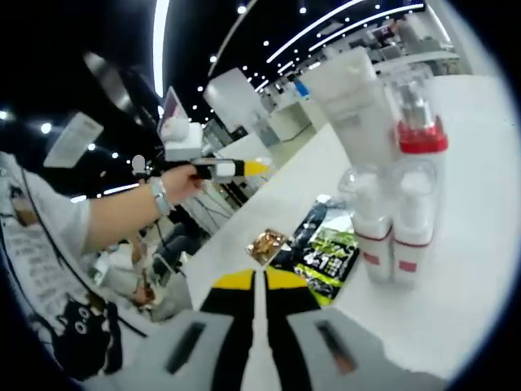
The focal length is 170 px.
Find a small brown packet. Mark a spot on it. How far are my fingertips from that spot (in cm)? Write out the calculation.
Where the fingertips would meet: at (275, 264), depth ≈ 12.8 cm
Small brown packet: at (264, 244), depth ≈ 29.2 cm
Forward = object depth − fingertip depth = 29.2 − 12.8 = 16.4 cm
Right of the fingertips ≈ -0.5 cm
Down from the fingertips ≈ 3.3 cm
Straight-line distance = √(forward² + right² + down²) = √(16.4² + (-0.5)² + 3.3²) = 16.7 cm
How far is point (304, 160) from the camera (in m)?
0.476
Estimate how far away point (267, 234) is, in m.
0.314
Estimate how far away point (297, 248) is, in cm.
23.8
